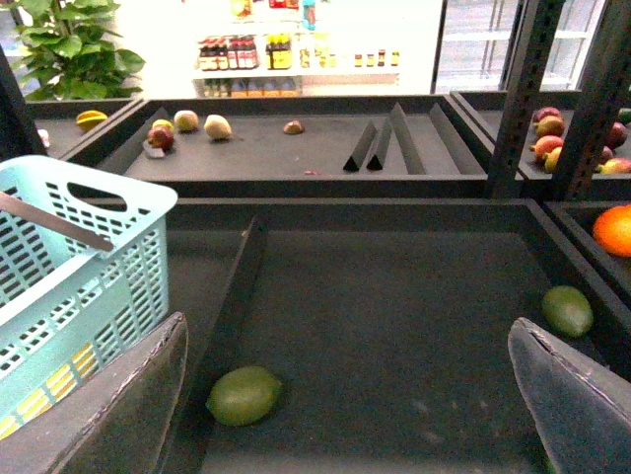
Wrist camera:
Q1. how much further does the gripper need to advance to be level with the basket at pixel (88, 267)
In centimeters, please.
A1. About 23.3cm

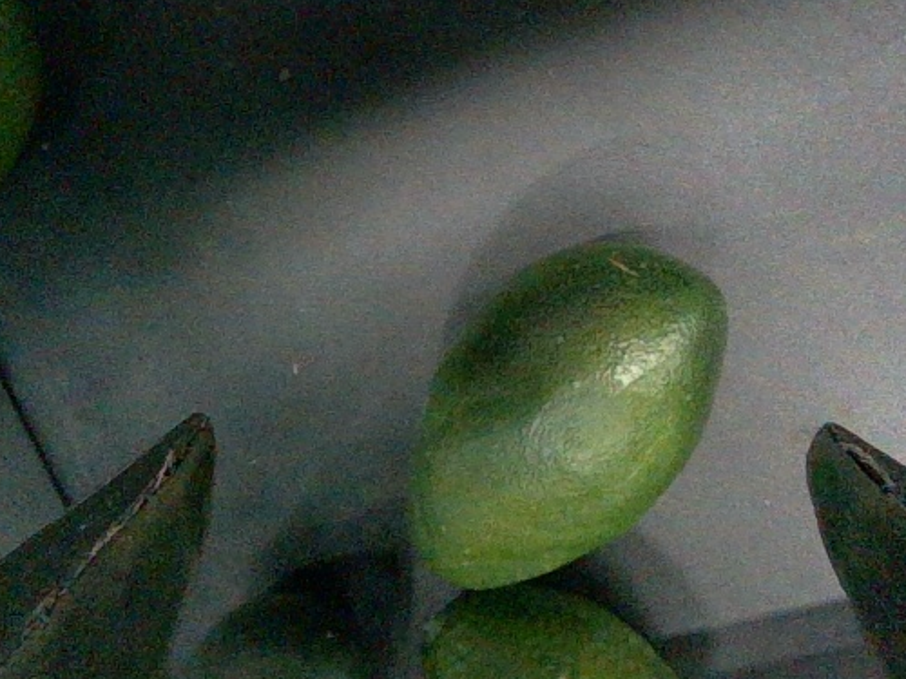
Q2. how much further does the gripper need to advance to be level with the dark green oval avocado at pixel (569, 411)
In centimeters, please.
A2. About 2.7cm

